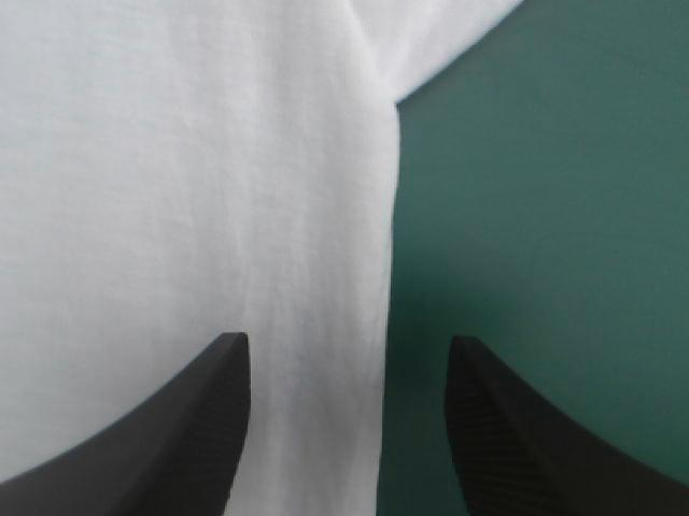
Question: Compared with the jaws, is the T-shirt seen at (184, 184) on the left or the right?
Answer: Left

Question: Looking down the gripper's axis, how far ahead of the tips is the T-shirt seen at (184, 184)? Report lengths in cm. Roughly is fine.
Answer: 3cm

